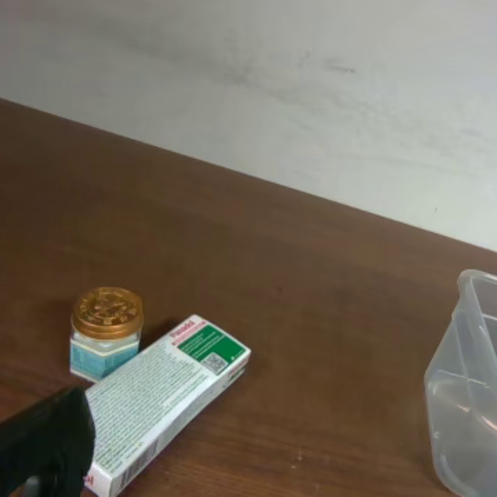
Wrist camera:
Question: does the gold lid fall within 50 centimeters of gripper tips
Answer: yes

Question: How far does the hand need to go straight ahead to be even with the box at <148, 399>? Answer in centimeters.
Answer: 11.5 centimeters

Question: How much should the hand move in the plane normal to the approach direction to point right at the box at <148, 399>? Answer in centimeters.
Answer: left 9.1 centimeters, down 11.2 centimeters

